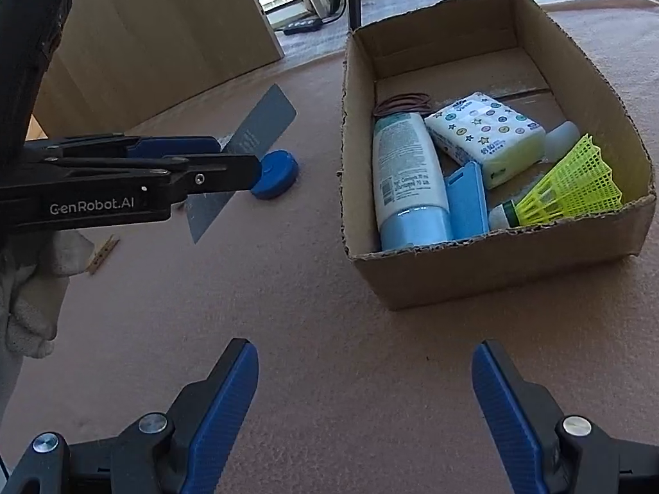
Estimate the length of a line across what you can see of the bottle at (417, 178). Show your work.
Physical size ≈ 4.5 cm
Edge pixels: (374, 184), (442, 175)
Size in the image = √((442 - 374)² + (184 - 175)²) = 69 px
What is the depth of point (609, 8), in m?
0.337
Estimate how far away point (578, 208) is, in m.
0.182
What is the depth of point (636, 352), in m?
0.172
